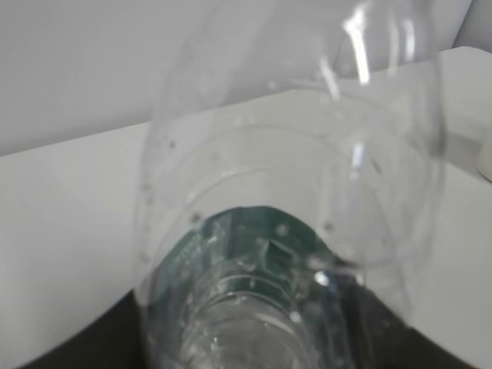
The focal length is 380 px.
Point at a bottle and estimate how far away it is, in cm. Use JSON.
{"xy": [290, 184], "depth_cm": 27.4}
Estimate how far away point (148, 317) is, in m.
0.082
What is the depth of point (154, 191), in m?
0.241
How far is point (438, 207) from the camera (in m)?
0.275
